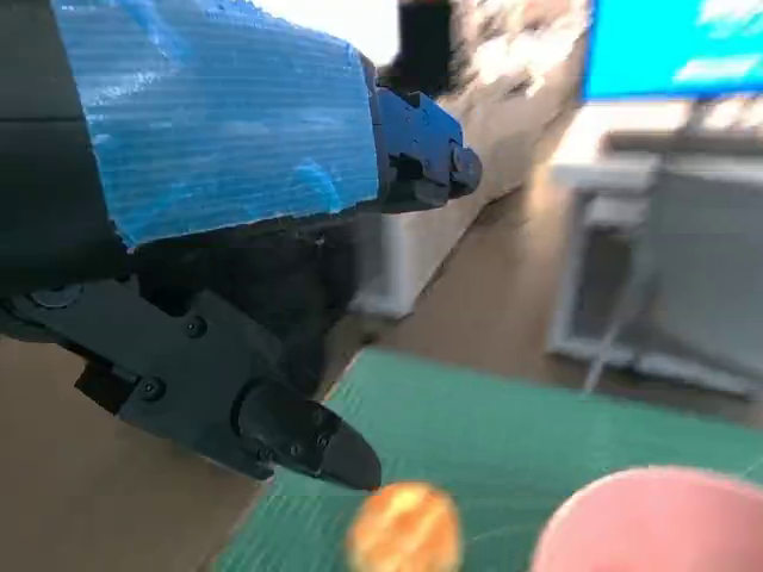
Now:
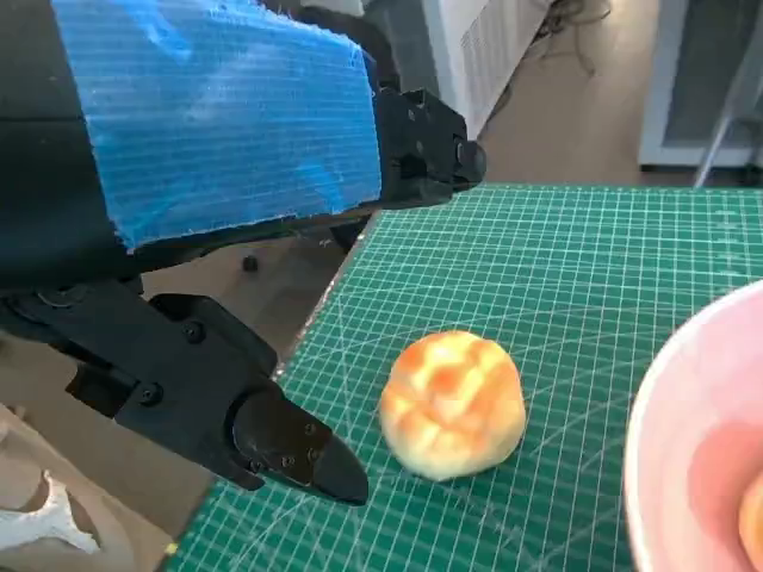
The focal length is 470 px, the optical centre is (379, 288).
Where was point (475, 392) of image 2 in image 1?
[425, 535]
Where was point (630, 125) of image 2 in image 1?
[539, 316]
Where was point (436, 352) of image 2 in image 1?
[399, 499]
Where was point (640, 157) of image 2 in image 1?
[547, 347]
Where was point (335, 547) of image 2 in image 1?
out of view
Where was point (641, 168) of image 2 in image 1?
[547, 354]
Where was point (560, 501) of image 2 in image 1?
out of view
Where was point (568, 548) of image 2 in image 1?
out of view
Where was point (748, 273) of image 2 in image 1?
[613, 465]
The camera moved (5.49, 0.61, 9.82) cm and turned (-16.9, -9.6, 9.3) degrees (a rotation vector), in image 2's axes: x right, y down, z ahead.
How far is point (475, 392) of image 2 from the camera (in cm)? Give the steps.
Same point in image 1: (425, 535)
Lens distortion: small
With the camera's turn undone = (425, 535) rotated by (16.9, 9.6, -9.3) degrees = (525, 368)
Shift in x = 525 - 475 = 50 px
Pixels from centre = 525 - 379 = 146 px
Depth = (focal length * move right - pixels from centre * move ahead) / shift = (470 * 5.49 - 146 * 9.82) / 50 = (2580.3 - 1433.72) / 50 = 1146.58 / 50 = 22.9 cm
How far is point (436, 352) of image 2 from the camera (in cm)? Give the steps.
Same point in image 1: (399, 499)
Lens distortion: small
With the camera's turn undone = (399, 499) rotated by (16.9, 9.6, -9.3) degrees = (496, 340)
Shift in x = 496 - 436 = 60 px
Pixels from centre = 496 - 379 = 117 px
Depth = (focal length * move right - pixels from centre * move ahead) / shift = (470 * 5.49 - 117 * 9.82) / 60 = (2580.3 - 1148.94) / 60 = 1431.36 / 60 = 23.9 cm
